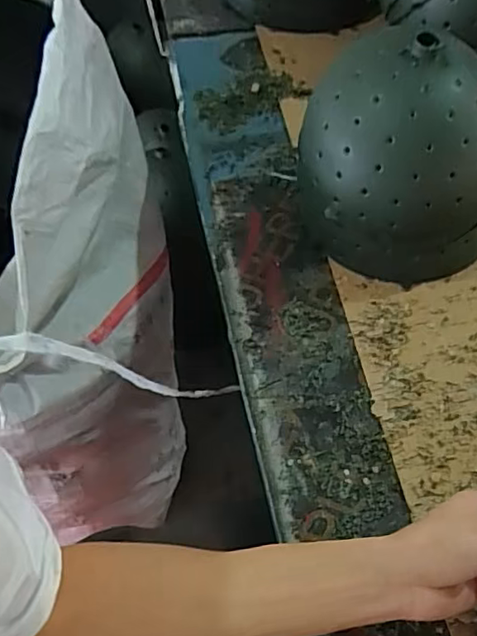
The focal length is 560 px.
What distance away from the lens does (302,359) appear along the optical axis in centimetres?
55.4

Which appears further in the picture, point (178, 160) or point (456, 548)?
point (178, 160)

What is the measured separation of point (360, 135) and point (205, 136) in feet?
0.920

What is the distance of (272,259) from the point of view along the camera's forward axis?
25.03 inches

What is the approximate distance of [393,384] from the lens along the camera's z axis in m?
0.518

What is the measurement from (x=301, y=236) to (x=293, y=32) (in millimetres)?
359

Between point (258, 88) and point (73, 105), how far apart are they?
0.243 metres

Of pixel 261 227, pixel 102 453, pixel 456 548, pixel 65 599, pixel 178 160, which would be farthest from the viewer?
pixel 178 160

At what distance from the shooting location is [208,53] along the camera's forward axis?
2.874ft

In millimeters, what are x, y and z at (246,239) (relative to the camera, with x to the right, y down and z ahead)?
(16, -76, 655)

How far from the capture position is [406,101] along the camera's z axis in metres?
0.512

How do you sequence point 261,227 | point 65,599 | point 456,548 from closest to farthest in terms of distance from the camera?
point 456,548, point 65,599, point 261,227

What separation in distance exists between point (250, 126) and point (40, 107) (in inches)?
9.28

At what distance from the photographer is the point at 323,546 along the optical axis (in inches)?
13.45

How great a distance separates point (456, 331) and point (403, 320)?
0.056 metres

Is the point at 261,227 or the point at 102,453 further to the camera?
the point at 102,453

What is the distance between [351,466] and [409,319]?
0.567ft

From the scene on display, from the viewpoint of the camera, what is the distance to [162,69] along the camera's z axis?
1.620 meters

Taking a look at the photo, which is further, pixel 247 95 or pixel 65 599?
pixel 247 95

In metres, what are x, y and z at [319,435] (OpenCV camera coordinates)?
(0.075, 0.109, 0.500)

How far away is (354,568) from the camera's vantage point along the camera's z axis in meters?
0.322

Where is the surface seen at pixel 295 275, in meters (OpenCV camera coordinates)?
(0.065, -0.038, 0.618)

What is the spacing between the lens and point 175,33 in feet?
2.965
